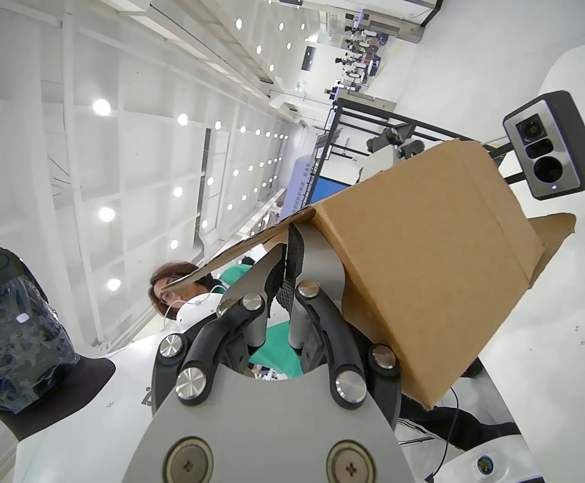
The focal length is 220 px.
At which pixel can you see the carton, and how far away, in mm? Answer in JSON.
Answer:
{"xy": [424, 257], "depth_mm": 104}

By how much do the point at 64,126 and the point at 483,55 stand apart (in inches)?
179.32

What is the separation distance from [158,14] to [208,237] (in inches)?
159.01

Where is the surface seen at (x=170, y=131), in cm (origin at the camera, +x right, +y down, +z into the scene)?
(-197.8, -185.6, 380.4)

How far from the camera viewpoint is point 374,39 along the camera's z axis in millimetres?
3882

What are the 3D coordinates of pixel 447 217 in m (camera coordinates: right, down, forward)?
(0.087, -0.010, 0.113)

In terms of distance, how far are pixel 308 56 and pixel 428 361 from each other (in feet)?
20.99

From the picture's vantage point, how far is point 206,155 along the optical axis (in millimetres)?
4669

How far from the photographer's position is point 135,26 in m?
2.92

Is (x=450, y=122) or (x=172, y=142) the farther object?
(x=172, y=142)

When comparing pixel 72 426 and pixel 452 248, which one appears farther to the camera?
pixel 72 426

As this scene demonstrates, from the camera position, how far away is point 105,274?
3442 millimetres

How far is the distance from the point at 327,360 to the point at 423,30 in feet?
15.23

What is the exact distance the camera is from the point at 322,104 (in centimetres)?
511.8

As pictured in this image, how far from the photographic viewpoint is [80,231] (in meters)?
2.97

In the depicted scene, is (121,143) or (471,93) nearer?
(471,93)

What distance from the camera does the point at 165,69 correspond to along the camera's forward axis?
11.311 ft

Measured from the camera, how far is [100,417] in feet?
0.75
